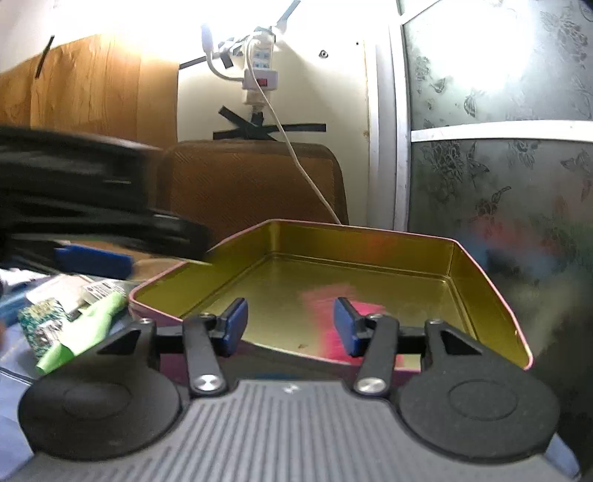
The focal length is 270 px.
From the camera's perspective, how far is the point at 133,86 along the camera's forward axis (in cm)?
44.3

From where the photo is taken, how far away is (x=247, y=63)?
0.434 m

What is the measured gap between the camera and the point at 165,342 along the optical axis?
8.5 cm

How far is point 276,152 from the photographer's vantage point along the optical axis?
49.9 centimetres

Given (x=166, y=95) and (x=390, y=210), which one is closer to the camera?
(x=166, y=95)

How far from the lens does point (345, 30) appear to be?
49.6 cm

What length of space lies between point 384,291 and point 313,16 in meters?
0.593

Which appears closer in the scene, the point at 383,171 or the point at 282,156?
the point at 282,156

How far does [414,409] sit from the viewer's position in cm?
4.5

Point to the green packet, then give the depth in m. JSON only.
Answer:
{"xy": [83, 333], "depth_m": 0.191}

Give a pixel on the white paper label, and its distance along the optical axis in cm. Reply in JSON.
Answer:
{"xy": [97, 288], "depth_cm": 29.3}

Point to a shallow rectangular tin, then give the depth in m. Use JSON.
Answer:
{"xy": [370, 259], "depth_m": 0.380}

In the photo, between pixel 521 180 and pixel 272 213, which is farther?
pixel 272 213

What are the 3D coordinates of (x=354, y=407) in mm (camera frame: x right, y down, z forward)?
(14, 35, 48)

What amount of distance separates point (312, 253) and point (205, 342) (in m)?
0.344

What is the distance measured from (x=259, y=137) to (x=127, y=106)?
292 millimetres

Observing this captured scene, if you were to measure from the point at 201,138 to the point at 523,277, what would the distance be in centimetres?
58.9

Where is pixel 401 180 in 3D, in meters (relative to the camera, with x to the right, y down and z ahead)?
(0.230, -0.117, 0.524)

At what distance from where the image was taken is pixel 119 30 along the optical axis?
39.6 centimetres

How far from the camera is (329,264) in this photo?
16.01 inches

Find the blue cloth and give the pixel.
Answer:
(10, 389)
